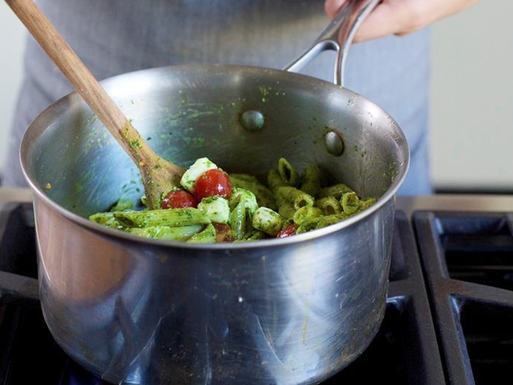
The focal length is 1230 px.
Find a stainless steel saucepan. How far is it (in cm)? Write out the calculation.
Position in the image: (214, 284)
Endpoints: (43, 303), (408, 154)
Size in pixels = √((408 - 43)² + (303 - 154)²) = 394 px
Real size ≈ 20.0 cm
Depth = focal length × real size / size in pixels = 1230 × 20.0 / 394 = 62.4 cm
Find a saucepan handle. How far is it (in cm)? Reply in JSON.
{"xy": [339, 34], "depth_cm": 79.4}
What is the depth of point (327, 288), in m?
0.60
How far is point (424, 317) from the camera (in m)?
0.68
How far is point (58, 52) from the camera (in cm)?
71.6
